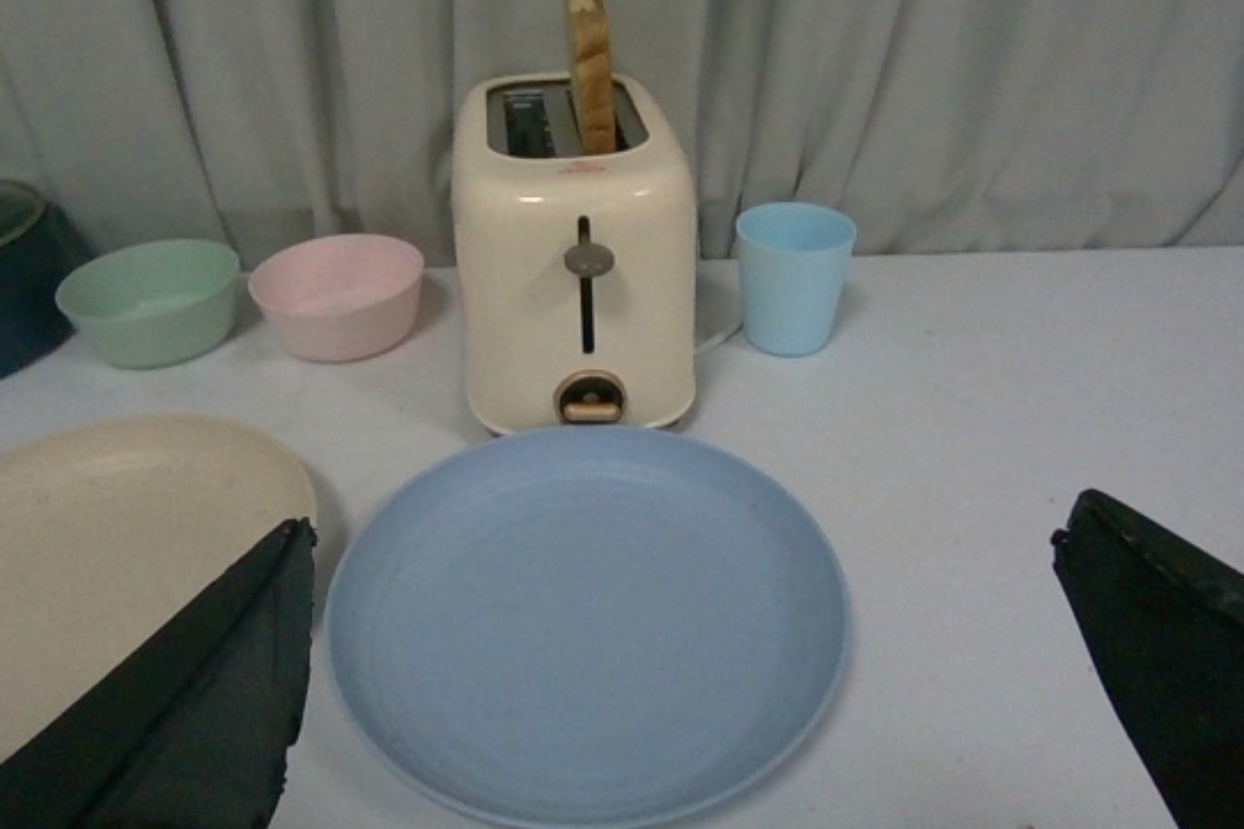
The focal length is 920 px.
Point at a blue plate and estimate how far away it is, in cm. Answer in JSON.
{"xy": [588, 618], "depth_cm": 41.2}
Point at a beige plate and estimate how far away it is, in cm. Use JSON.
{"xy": [17, 577], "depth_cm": 44.5}
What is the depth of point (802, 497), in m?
0.488
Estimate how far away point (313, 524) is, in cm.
45.2
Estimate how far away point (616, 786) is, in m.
0.342
